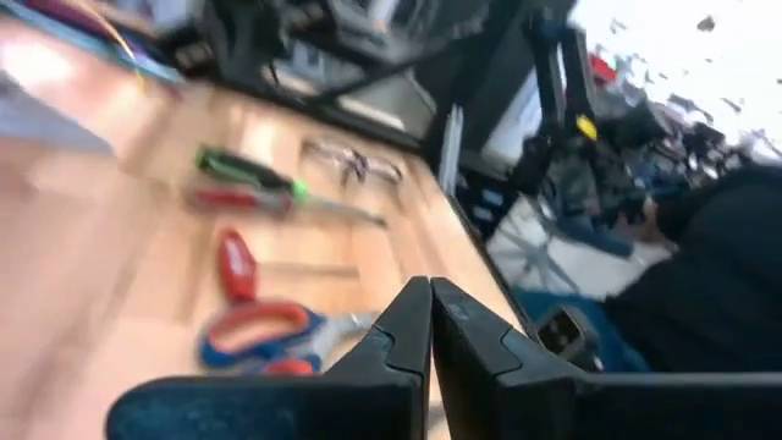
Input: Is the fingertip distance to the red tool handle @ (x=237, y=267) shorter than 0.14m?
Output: Nope
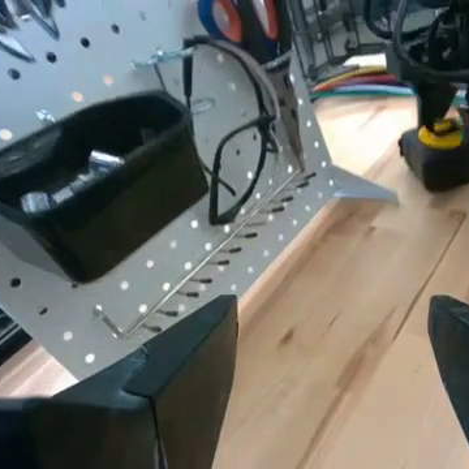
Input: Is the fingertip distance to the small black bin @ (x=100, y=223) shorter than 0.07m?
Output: Nope
